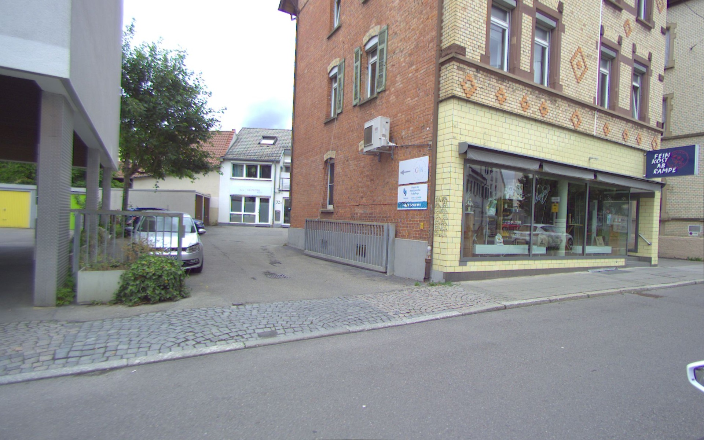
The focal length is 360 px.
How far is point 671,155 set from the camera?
38.1 ft

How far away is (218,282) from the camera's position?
759cm

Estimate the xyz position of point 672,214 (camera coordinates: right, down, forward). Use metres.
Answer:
(15.13, -0.36, 17.20)

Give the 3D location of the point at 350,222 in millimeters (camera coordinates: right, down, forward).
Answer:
(-139, 0, 11772)

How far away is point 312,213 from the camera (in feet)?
48.3

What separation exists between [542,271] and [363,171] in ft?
18.9

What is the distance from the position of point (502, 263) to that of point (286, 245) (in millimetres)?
9686

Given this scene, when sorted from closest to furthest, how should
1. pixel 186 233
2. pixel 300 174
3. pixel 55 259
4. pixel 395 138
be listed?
pixel 55 259 → pixel 186 233 → pixel 395 138 → pixel 300 174

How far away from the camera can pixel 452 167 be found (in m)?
8.13

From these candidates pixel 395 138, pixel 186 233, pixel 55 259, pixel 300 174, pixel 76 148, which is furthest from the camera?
pixel 300 174

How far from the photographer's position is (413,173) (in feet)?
29.8

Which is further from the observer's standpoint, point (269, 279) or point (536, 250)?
point (536, 250)

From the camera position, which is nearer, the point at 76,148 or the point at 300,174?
the point at 76,148

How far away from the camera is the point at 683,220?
16.9 m

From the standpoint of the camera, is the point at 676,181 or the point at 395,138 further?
the point at 676,181

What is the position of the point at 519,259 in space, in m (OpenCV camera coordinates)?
(4.32, 0.93, 9.47)

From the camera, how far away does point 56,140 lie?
5509 millimetres

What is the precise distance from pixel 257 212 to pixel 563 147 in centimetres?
2428

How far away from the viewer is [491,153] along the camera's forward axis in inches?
334

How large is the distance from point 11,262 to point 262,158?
2200 cm

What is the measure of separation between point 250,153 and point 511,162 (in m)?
25.0

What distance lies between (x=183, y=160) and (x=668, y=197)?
942 inches

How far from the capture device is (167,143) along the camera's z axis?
1739cm
